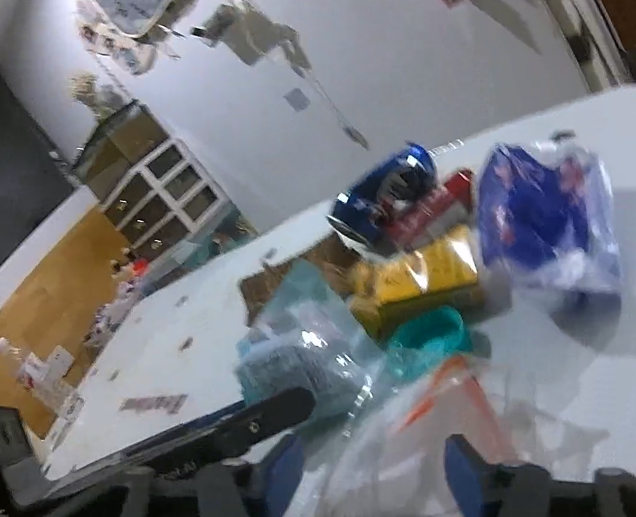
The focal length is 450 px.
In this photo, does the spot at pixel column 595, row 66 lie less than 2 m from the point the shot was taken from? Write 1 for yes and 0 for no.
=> 1
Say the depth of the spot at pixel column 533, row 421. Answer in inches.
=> 6.9
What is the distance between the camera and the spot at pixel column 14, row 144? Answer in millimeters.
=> 1631
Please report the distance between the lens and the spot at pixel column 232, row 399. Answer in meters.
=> 0.389
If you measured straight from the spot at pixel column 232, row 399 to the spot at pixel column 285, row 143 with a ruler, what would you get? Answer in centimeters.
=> 101.4
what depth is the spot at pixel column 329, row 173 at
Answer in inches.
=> 51.1
